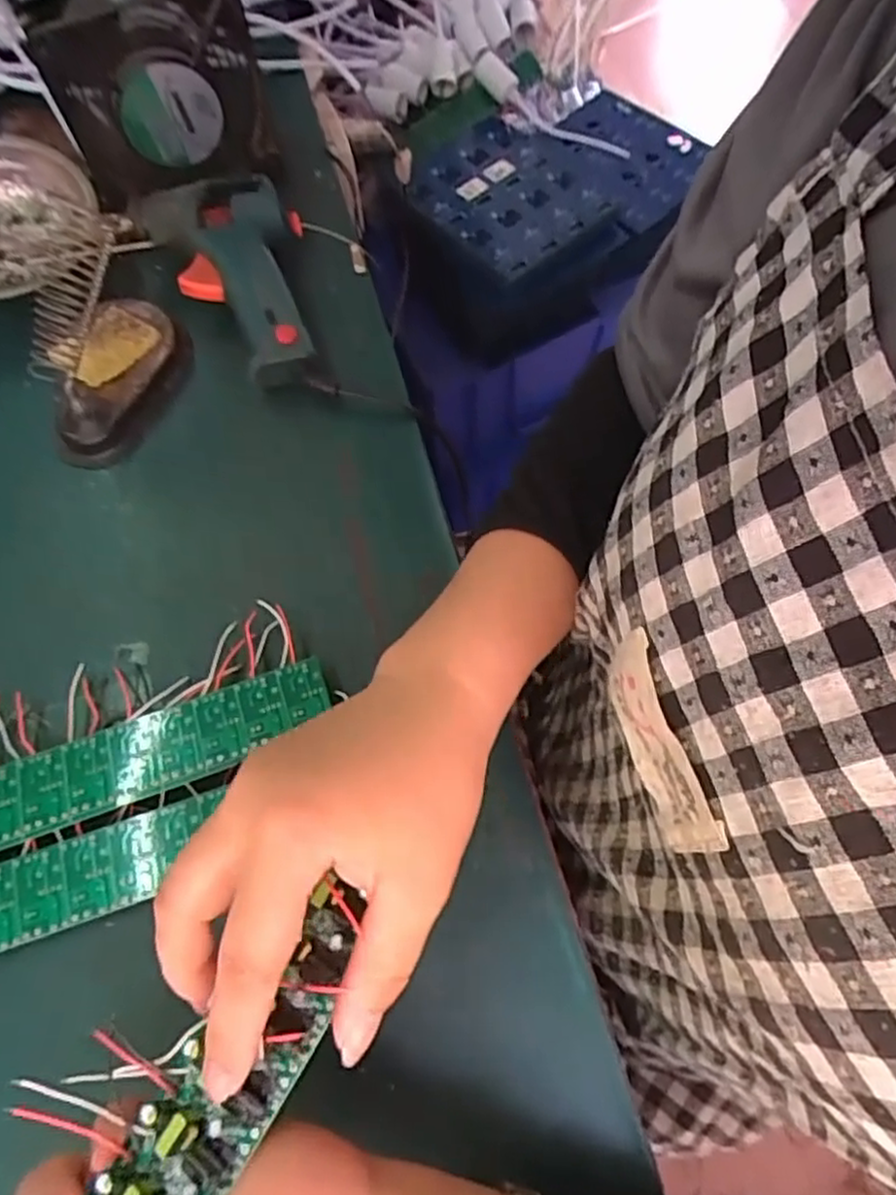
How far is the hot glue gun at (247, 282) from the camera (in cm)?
42.8
